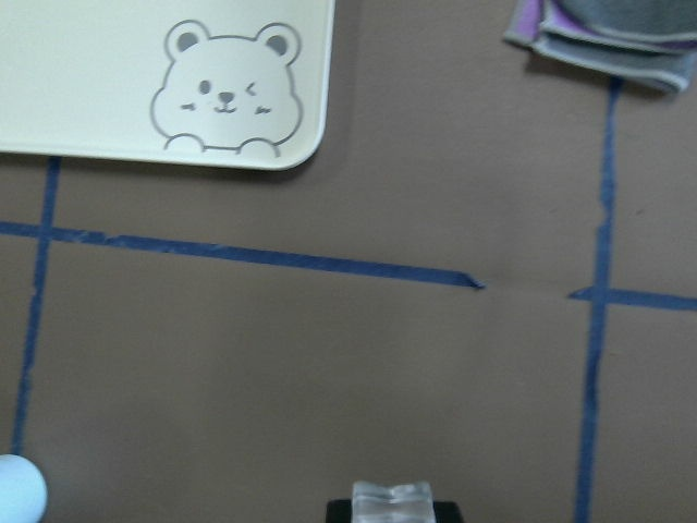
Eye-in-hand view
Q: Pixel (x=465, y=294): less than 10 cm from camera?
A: no
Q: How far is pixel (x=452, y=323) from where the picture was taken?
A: 33.9 cm
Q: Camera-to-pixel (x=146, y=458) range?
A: 35.8 cm
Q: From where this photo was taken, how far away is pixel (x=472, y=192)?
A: 34.3 cm
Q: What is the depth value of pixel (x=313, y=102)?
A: 35.8 cm
